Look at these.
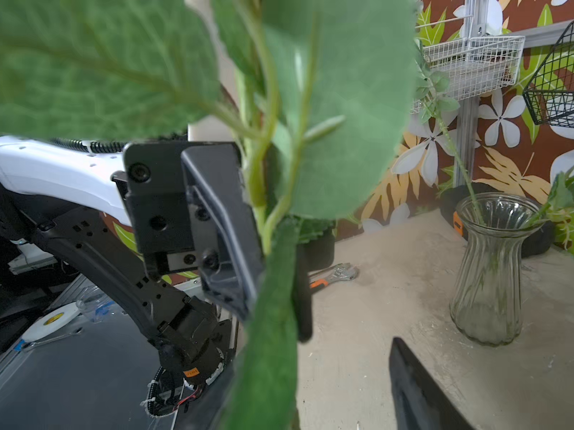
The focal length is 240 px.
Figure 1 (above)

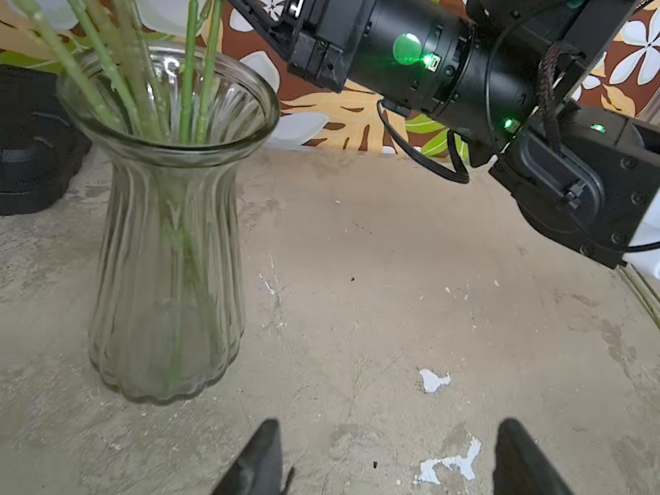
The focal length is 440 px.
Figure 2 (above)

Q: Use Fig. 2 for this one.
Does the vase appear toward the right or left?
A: Left.
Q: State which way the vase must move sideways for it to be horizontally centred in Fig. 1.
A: Left.
